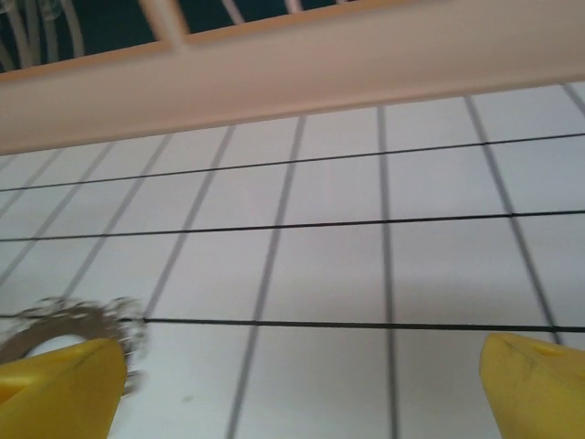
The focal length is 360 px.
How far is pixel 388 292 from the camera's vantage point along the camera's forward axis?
0.886ft

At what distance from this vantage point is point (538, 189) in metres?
0.305

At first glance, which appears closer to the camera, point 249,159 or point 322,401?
point 322,401

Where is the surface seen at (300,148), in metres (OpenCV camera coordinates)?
(0.009, -0.088, 0.426)

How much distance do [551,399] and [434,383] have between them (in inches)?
6.66

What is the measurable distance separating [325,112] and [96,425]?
461mm

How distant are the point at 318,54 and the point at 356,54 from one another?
0.047 metres

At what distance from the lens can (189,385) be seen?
254 mm

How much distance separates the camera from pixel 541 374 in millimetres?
71

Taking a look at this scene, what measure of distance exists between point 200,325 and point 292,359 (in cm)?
8.3

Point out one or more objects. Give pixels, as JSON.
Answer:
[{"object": "keyring", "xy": [74, 320]}]

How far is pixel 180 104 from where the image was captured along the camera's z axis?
535 millimetres

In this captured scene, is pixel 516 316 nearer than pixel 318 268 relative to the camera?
Yes

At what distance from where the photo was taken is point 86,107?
1.867ft

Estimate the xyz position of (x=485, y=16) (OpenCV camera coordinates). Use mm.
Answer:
(217, -232, 401)

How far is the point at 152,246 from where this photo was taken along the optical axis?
0.366 meters

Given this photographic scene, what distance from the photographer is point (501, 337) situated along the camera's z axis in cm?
8.5
